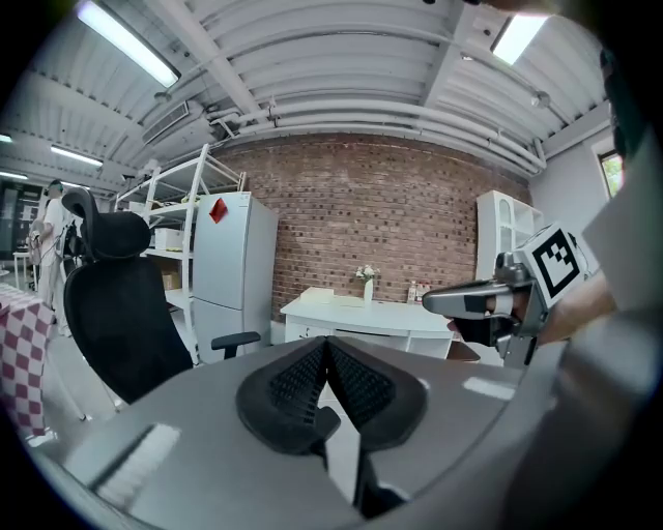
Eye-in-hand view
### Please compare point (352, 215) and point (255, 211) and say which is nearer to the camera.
point (255, 211)

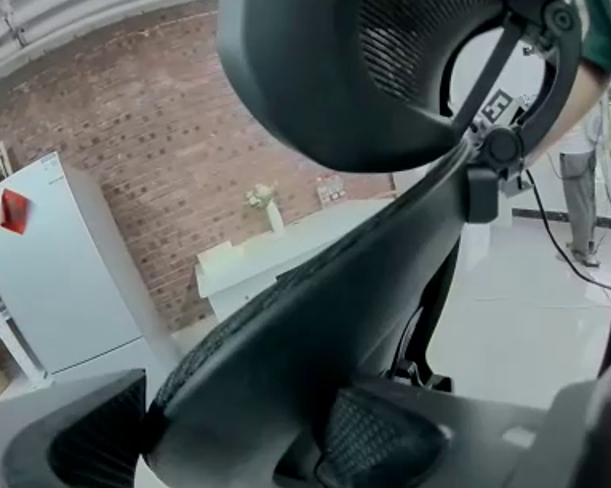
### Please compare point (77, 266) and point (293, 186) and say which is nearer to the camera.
point (77, 266)

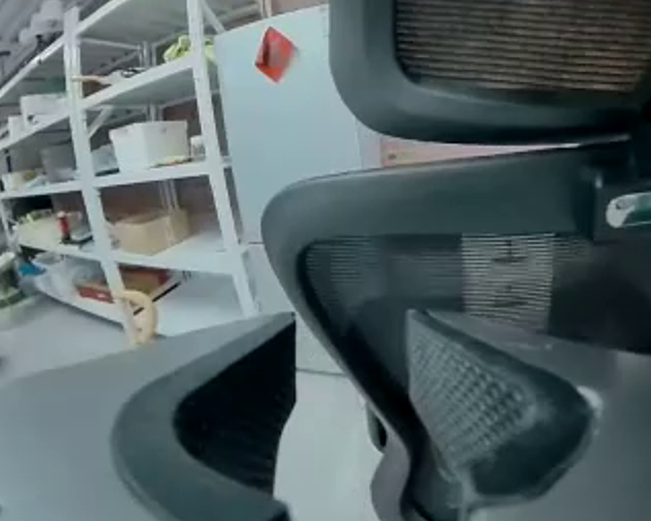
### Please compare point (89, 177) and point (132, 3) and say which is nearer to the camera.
point (132, 3)

